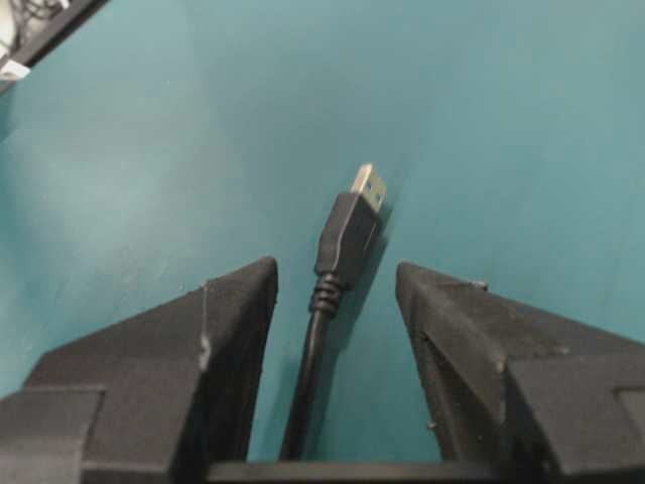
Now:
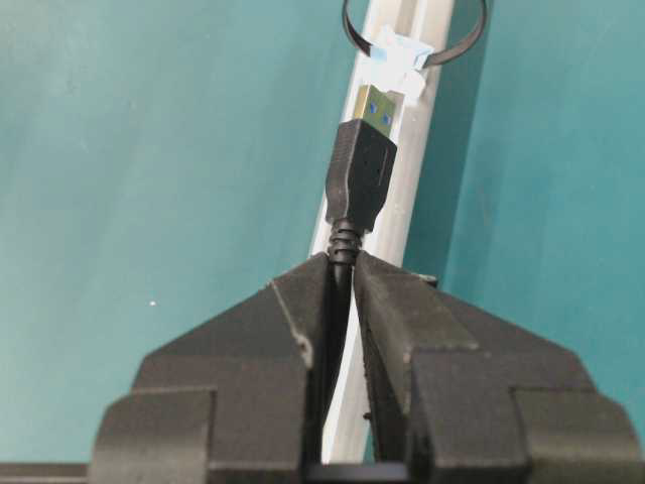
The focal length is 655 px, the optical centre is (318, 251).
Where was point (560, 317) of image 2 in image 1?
out of view
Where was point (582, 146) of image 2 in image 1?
out of view
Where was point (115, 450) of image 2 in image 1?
on the gripper
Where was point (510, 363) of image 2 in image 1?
on the gripper
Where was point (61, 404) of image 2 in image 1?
out of view
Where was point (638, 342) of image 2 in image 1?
out of view
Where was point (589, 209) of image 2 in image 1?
out of view
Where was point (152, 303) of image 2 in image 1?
out of view
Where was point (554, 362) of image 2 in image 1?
on the gripper
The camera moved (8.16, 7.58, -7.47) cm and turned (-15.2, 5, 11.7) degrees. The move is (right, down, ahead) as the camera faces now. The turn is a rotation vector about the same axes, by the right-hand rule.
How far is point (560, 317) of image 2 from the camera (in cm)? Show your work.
Match in image 1: out of view, so can't triangulate
Estimated depth: about 24.2 cm
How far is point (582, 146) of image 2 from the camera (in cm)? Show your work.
Match in image 1: out of view, so can't triangulate
Estimated depth: about 26.2 cm
